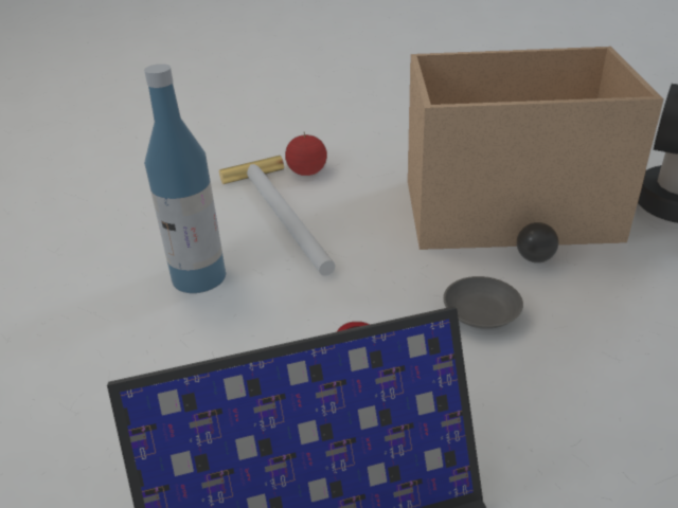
What's the depth of the bottle at pixel (181, 192) in this frame?
82.7 centimeters.

The ball at pixel (537, 242) is how far from the camera?
90.9 centimeters.

how far is it the hammer at pixel (280, 206) to the bottle at pixel (181, 192)
24.3 centimeters.

Along the camera's viewing axis, how much farther is point (635, 2) than the bowl at pixel (483, 302)?
105.4 centimeters.

How far off is the ball at pixel (537, 242) from point (201, 284)?
45.6 centimeters.

Is point (478, 23) more remote from the camera than point (372, 268)?
Yes.

What's the z-distance of the hammer at pixel (280, 206) from the camera?
104.8 centimeters.

Depth reading at point (113, 477)?
68.1 centimeters.

